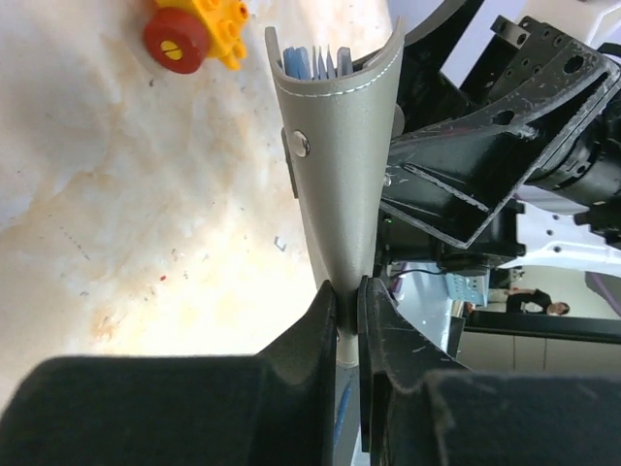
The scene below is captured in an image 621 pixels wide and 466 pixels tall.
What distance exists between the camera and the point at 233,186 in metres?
0.260

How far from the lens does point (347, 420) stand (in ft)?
1.350

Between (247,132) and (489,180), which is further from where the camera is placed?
(247,132)

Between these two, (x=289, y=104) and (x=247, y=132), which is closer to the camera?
(x=289, y=104)

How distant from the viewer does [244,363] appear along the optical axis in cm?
3.9

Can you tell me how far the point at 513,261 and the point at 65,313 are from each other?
40.4 cm

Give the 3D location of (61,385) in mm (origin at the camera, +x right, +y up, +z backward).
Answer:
(-19, -12, -35)

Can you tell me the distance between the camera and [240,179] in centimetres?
26.7

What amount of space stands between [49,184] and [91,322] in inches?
2.24

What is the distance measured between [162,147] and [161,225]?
0.038 metres

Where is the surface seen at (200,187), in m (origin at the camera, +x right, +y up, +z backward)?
(-0.059, 0.025, -0.235)

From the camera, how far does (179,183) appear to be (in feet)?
0.729

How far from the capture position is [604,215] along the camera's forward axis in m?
0.274

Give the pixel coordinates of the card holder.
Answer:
(339, 145)

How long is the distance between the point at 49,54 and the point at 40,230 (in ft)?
0.212

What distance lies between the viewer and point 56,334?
0.548 ft

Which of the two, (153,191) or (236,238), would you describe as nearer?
(153,191)

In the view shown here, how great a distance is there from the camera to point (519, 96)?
6.66 inches
